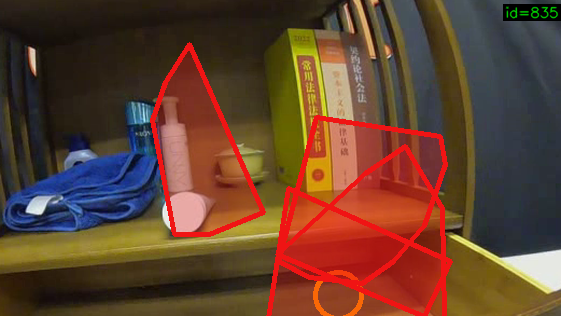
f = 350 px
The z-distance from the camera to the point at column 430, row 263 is 36.0 cm.
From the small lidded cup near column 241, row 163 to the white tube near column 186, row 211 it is 27.3 cm.
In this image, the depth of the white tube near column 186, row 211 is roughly 28.5 cm.
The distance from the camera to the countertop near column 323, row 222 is 32.3 cm.
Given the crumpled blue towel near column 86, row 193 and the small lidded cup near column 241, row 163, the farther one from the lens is the small lidded cup.
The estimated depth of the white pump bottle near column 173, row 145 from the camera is 56.4 cm.
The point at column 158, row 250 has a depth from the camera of 26.7 cm.
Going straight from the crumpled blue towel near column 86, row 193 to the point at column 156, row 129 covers 22.5 cm.
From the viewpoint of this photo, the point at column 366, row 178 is 51.1 cm away.
